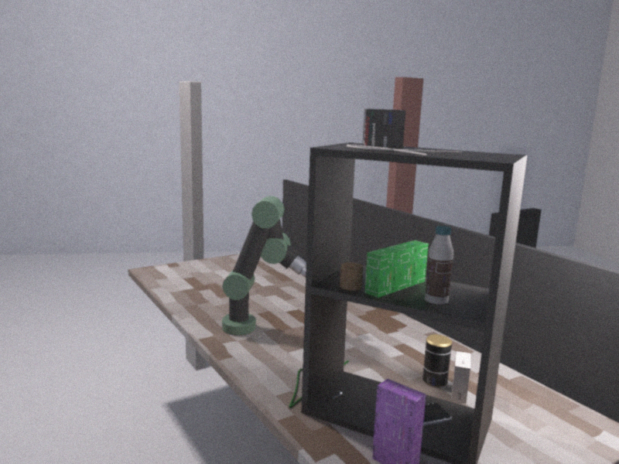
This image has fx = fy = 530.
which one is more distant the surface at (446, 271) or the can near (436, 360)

the can near (436, 360)

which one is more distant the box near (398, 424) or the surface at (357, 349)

the surface at (357, 349)

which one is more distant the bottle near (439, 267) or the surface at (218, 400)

the surface at (218, 400)

